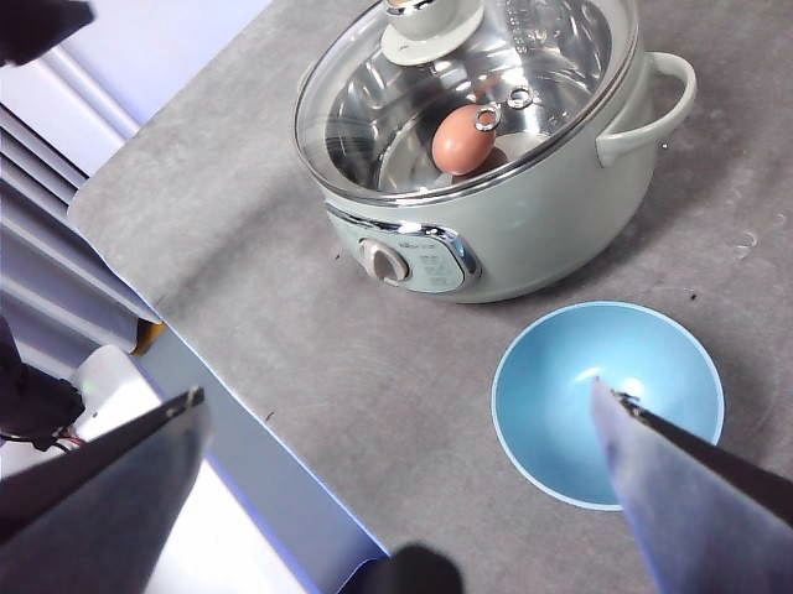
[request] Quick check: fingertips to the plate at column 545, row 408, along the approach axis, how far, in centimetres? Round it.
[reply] About 19 centimetres.
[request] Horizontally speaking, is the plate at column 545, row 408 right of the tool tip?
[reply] Yes
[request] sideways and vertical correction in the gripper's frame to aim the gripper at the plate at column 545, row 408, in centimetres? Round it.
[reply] Right: 9 centimetres, down: 12 centimetres.
